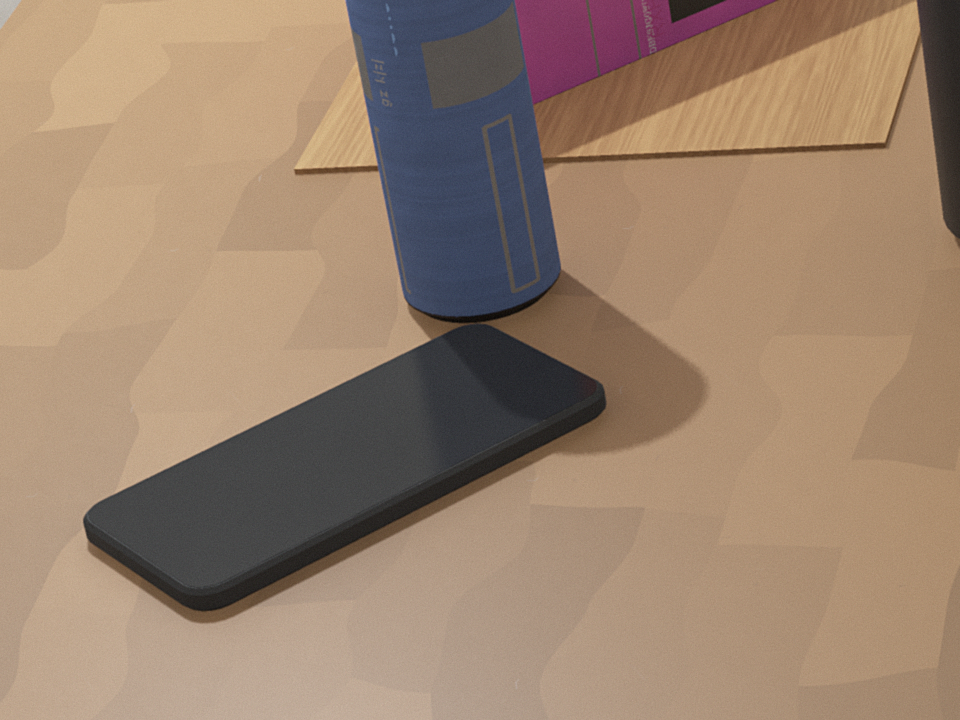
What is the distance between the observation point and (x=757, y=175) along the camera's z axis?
4.453 feet

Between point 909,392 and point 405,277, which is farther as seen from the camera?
point 405,277

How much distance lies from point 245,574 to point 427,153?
0.17 meters

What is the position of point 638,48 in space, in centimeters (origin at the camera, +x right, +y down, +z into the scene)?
(5.8, -11.3, 144.8)

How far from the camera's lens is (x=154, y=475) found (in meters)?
1.23

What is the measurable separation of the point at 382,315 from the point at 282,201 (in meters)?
0.10

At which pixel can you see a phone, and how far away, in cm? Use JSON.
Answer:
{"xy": [341, 465], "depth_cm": 121.2}

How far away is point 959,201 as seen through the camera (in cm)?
127.0

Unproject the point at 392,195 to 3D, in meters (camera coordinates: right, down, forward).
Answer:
(-0.028, -0.053, 1.283)

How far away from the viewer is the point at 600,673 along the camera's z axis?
3.619ft

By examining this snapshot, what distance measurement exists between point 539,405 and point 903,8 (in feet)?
0.99

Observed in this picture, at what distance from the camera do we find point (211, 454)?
1.23 m

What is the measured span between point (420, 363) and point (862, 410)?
0.481ft

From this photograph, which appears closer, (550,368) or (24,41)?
(550,368)

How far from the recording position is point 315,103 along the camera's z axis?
4.821 feet

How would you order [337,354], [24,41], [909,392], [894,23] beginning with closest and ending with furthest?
[909,392] < [337,354] < [894,23] < [24,41]

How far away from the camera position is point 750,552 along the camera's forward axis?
3.758ft

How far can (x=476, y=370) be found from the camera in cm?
125.1
